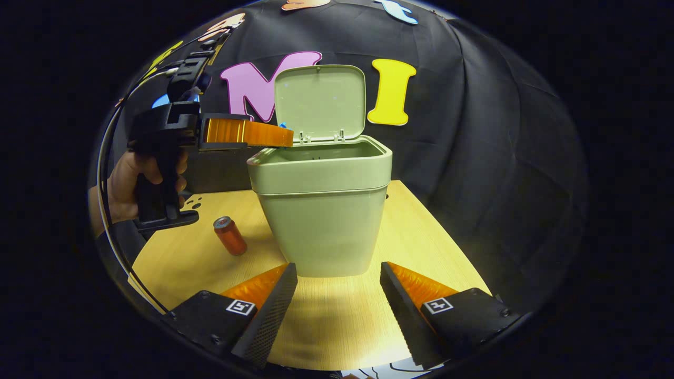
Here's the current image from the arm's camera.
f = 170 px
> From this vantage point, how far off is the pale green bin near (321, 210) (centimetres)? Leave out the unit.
21.7
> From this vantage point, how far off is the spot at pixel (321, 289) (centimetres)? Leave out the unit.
29.8
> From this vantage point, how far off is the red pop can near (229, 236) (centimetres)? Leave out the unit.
35.2
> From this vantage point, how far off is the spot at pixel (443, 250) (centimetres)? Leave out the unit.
34.9
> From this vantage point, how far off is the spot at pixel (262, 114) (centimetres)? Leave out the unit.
46.8
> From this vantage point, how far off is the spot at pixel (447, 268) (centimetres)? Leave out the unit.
29.7
